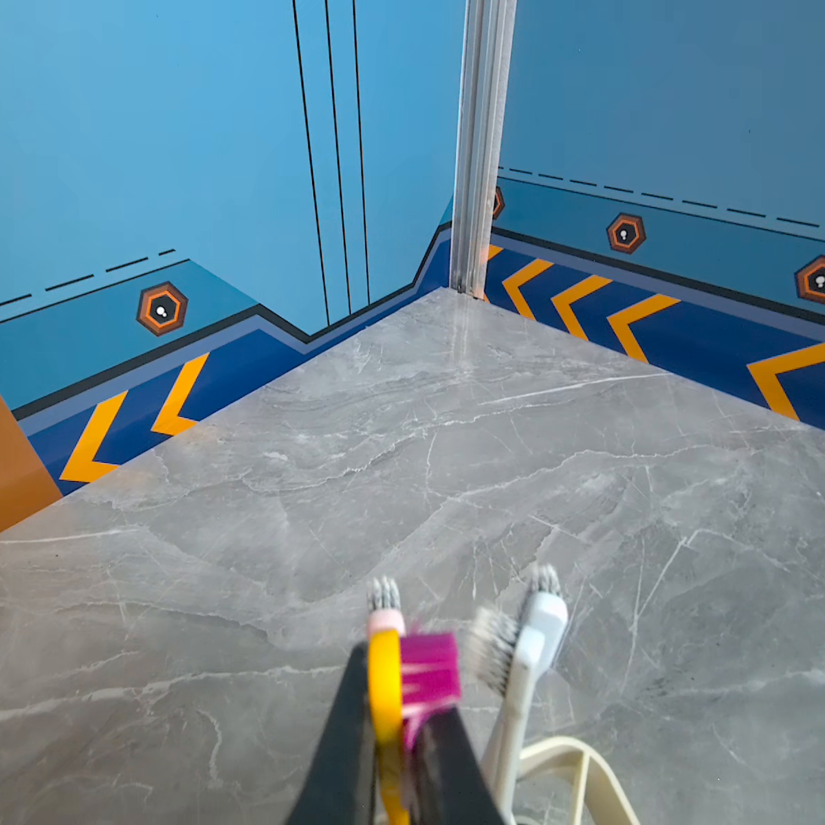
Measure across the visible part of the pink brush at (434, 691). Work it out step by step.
Real size ≈ 1.0 cm
Edge pixels: (402, 693), (460, 690)
Apparent size = √((460 − 402)² + (693 − 690)²) = 58 px
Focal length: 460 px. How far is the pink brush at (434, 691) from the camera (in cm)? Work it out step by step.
Depth = focal length × real size ÷ apparent size = 460 × 1.0 ÷ 58 = 7.9 cm
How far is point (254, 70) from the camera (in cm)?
40.3
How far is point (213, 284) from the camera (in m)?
0.45
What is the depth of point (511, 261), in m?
0.70
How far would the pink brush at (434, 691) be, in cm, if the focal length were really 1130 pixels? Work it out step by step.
Depth = focal length × real size ÷ apparent size = 1130 × 1.0 ÷ 58 = 19.5 cm
